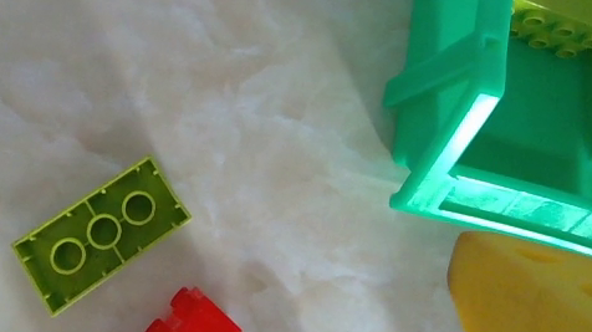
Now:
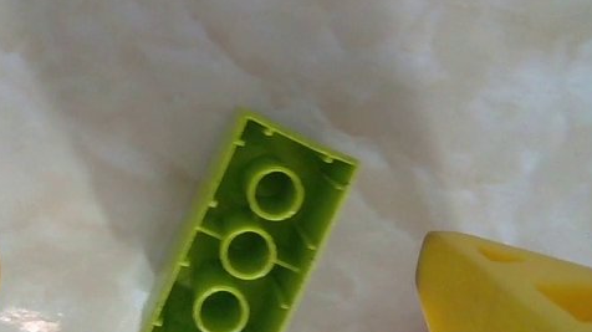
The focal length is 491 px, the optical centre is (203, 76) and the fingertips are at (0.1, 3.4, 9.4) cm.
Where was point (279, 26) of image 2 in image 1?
[47, 91]
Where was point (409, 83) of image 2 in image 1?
[134, 117]
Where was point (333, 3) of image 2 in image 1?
[81, 74]
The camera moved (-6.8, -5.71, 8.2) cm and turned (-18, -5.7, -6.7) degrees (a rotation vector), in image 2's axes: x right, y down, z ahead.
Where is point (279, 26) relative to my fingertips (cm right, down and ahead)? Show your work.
In image 1: (47, 91)
Lens distortion: small
Corrected for the turn = (47, 91) rotated by (18, 5.7, 6.7) degrees = (102, -81)
Disparity in x = 102 − 279 = -177 px
Pixels from centre = 102 − 203 = -101 px
Depth = (focal length × move right − pixels from centre × move ahead) ÷ disparity = (491 × (-6.8) − (-101) × 8.2) ÷ (-177) = (-3338.8 − (-828.2)) ÷ (-177) = -2510.6 ÷ (-177) = 14.2 cm
Right of the camera = (x − centre x) × depth ÷ focal length = (279 − 203) × 14.2 ÷ 491 = 2.2 cm
Down from the camera = (y − centre y) × depth ÷ focal length = (26 − 76) × 14.2 ÷ 491 = -1.4 cm
Offset = (right, down, depth) − fingertips = (2.2, -1.4, 14.2) − (0.1, 3.4, 9.4) = (2.1, -4.8, 4.8) cm
Between the fingers? no
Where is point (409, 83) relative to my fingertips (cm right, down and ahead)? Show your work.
In image 1: (134, 117)
Lens distortion: small
Corrected for the turn = (134, 117) rotated by (18, 5.7, 6.7) degrees = (187, -45)
Disparity in x = 187 − 409 = -222 px
Pixels from centre = 187 − 203 = -16 px
Depth = (focal length × move right − pixels from centre × move ahead) ÷ disparity = (491 × (-6.8) − (-16) × 8.2) ÷ (-222) = (-3338.8 − (-131.2)) ÷ (-222) = -3207.6 ÷ (-222) = 14.4 cm
Right of the camera = (x − centre x) × depth ÷ focal length = (409 − 203) × 14.4 ÷ 491 = 6.0 cm
Down from the camera = (y − centre y) × depth ÷ focal length = (83 − 76) × 14.4 ÷ 491 = 0.2 cm
Offset = (right, down, depth) − fingertips = (6.0, 0.2, 14.4) − (0.1, 3.4, 9.4) = (5.9, -3.2, 5.0) cm
Between the fingers? no
